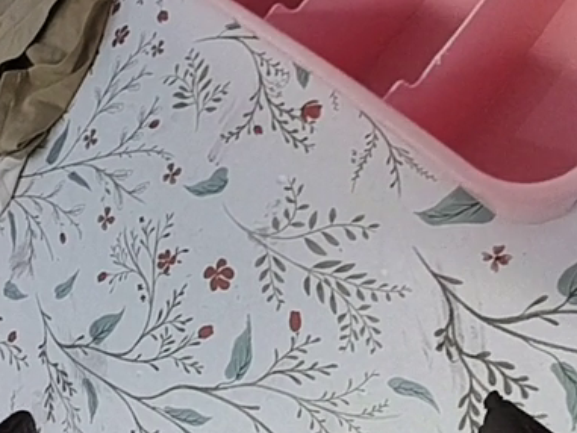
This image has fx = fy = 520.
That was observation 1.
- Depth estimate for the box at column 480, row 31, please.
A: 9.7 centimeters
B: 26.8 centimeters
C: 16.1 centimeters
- C: 16.1 centimeters
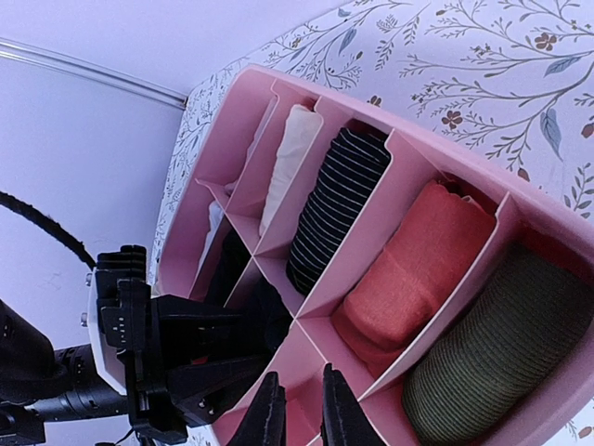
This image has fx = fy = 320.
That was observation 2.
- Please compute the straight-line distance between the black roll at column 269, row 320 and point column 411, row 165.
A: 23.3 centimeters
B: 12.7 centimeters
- B: 12.7 centimeters
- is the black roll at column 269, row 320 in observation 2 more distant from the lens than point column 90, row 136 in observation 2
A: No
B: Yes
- A: No
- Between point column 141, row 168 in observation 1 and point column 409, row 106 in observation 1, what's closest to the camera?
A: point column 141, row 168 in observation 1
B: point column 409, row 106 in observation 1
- B: point column 409, row 106 in observation 1
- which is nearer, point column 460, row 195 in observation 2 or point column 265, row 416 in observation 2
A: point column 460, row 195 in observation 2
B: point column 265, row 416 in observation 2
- B: point column 265, row 416 in observation 2
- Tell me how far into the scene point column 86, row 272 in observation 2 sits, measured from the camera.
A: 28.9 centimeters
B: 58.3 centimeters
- B: 58.3 centimeters
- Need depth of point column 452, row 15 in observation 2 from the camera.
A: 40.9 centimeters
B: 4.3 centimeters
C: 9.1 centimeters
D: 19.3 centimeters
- D: 19.3 centimeters
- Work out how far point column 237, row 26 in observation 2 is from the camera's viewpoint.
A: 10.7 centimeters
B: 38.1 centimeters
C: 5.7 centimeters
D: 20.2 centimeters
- B: 38.1 centimeters
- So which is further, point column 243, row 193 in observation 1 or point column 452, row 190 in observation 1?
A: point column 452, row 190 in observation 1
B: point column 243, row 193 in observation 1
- B: point column 243, row 193 in observation 1
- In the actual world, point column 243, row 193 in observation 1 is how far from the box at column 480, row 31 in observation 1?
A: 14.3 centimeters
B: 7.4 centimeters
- A: 14.3 centimeters
